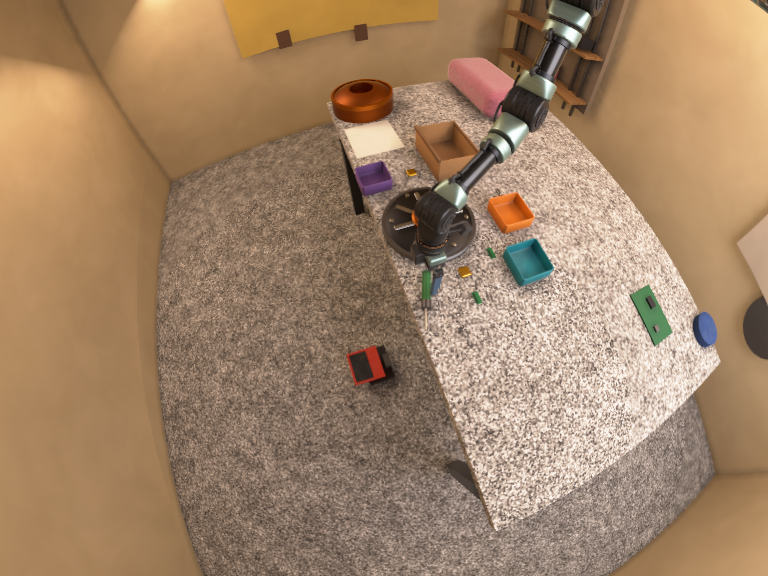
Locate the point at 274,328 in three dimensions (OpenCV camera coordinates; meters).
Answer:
(-0.578, 0.214, 1.585)

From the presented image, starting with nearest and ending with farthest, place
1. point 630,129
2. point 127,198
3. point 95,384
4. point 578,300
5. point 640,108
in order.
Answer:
point 578,300 < point 95,384 < point 640,108 < point 630,129 < point 127,198

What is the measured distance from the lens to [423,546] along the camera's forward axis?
108.0 cm

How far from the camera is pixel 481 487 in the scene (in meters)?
0.590

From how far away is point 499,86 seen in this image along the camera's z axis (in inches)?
40.61

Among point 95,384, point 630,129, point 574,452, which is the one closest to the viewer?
point 574,452

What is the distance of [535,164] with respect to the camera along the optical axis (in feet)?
3.311

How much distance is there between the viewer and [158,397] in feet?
4.616

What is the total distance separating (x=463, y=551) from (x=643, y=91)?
8.220 ft

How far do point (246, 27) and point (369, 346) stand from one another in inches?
82.27

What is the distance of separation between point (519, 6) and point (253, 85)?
2097mm

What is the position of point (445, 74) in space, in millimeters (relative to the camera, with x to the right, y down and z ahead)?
(517, -1796, 2195)

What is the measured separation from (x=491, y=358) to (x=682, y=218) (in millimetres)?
1530

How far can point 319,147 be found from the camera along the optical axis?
2.201 metres

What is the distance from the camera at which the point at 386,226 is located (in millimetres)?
886

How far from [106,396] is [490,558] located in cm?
193.6

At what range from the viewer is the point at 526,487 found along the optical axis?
0.577 meters

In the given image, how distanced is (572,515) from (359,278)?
169.2 centimetres

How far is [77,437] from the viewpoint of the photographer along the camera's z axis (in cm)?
73.0

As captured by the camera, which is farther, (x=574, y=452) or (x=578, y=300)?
(x=578, y=300)

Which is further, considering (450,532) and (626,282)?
(450,532)

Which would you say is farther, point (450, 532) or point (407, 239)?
point (450, 532)

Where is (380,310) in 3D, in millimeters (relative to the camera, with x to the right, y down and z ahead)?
(-18, 115, 1601)
